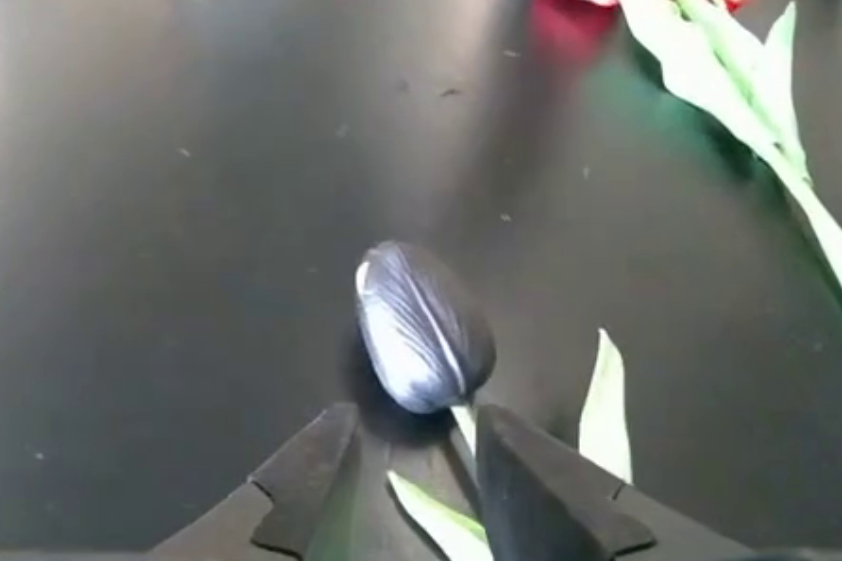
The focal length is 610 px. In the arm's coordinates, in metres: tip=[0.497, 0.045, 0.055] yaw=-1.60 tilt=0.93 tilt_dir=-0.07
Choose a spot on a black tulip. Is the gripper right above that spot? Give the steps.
Black tulip: at (420, 329)
Spot straight below the gripper: (399, 523)
Error right in the picture ~ 0.004 m
Error up in the picture ~ 0.037 m
Picture right, in the arm's axes = (cos(yaw), sin(yaw)) = (cos(-1.60), sin(-1.60)) = (-0.029, -1.000)
Picture up, in the arm's axes = (-sin(yaw), cos(yaw)) = (1.000, -0.029)
Move = error right * picture right + error up * picture up = 0.004 * (-0.029, -1.000) + 0.037 * (1.000, -0.029) = (0.037, -0.005) m
New position = tip + move = (0.497, 0.045) + (0.037, -0.005) = (0.534, 0.040) m
Length of the move = sqrt(0.037**2 + (-0.005)**2) = 0.037 m
Lined up (within 0.02 m)? 0.037 >= 0.02, so no
